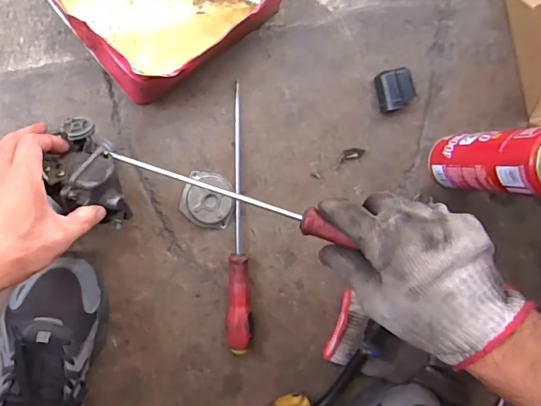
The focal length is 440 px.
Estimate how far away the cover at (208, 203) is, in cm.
50.4
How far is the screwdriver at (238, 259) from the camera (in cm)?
50.3
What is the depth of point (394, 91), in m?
0.495
